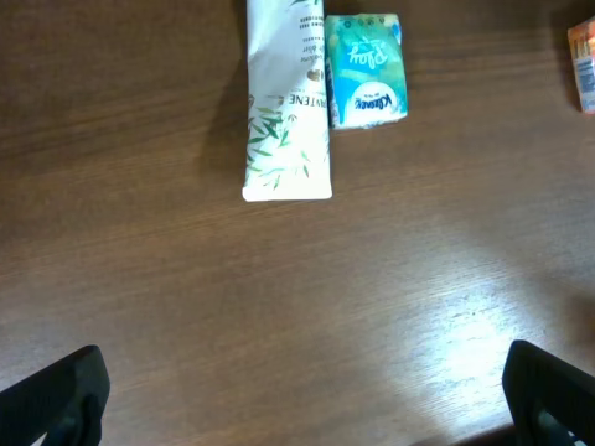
Prompt: lateral offset of the barcode near (x=586, y=73) from the end effector's fingertips.
Response: Right by 23.6 cm

Prompt: Measured only along the gripper's pointing direction, how far away from the fingertips is the mint wipes pouch near (x=370, y=103)?
Response: 22.3 cm

Prompt: From fingertips to the white tube near (x=289, y=124), what's the distance?
Response: 19.5 cm

Prompt: What is the forward (approach-axis) distance from the jaw tips to the barcode near (x=586, y=73)?
Response: 28.9 cm

Prompt: In which lateral direction, left or right, does the mint wipes pouch near (x=370, y=103) sit relative to the gripper?
Response: Right

Prompt: Vertical offset of the barcode near (x=586, y=73) w.r.t. gripper axis, gripper frame.
Response: Up by 3.8 cm

